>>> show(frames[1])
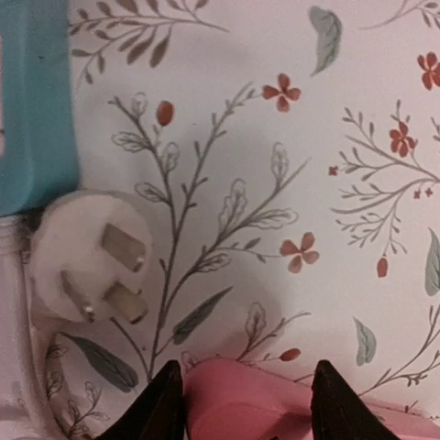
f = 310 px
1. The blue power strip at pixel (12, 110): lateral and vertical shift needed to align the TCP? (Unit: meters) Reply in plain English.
Shift it 0.057m to the left and 0.085m up.
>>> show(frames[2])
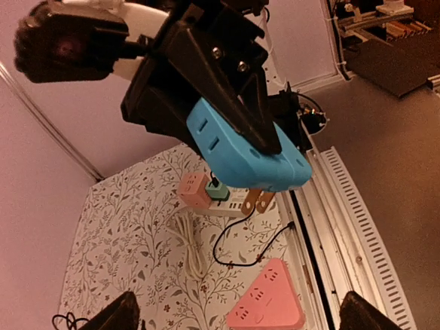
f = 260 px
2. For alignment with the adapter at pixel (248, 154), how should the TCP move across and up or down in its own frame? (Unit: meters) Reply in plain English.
The offset is 0.004m to the right and 0.050m up.
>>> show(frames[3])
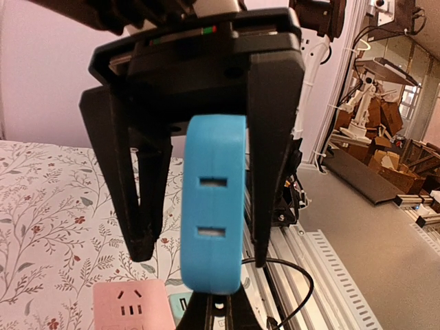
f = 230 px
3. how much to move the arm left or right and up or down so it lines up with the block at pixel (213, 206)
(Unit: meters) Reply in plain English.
Shift it 0.001m to the left and 0.052m up.
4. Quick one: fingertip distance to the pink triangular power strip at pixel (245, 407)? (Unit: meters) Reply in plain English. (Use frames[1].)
Close to 0.016m.
